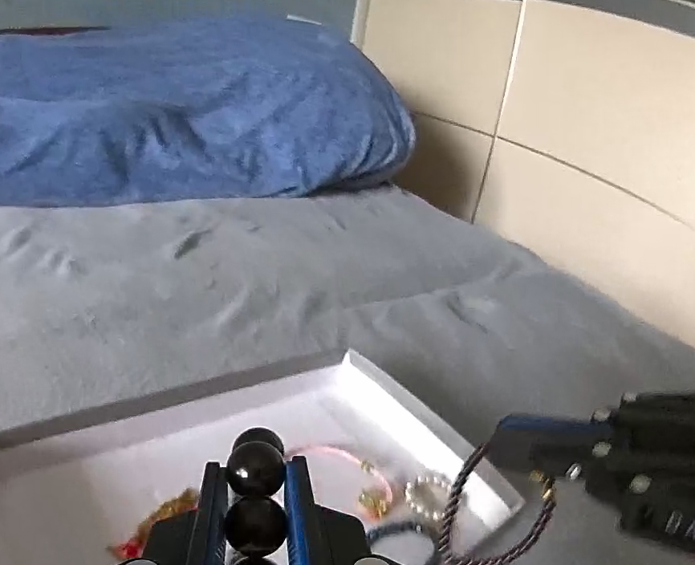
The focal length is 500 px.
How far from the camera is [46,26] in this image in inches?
48.00

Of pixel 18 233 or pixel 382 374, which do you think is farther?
pixel 18 233

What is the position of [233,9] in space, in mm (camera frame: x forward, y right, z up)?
(1614, -372, 1035)

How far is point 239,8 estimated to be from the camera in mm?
1624

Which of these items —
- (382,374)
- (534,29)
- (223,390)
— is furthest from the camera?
(534,29)

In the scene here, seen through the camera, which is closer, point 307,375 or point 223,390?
point 223,390

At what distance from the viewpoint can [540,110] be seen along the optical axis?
1427 millimetres

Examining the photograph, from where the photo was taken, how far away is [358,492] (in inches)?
11.97

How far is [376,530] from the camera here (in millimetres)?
272

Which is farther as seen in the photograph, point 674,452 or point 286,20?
point 286,20

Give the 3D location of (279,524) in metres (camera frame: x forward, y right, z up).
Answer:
(0.104, -0.014, -0.056)

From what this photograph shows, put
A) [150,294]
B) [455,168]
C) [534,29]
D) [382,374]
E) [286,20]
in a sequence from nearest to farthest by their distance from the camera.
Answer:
[382,374]
[150,294]
[286,20]
[534,29]
[455,168]

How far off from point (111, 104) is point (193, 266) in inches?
19.77

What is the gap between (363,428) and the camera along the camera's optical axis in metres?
0.36

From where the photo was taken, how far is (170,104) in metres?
0.93

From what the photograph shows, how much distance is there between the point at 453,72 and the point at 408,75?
23.0cm

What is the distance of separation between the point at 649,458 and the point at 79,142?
0.92 metres

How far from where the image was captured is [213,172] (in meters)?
0.92

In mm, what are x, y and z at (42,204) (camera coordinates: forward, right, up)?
(745, -525, 156)

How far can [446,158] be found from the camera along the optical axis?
1.76m

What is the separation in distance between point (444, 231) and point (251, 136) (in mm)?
428

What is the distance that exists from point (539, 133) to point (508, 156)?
144 millimetres

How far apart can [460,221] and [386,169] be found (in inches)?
8.11
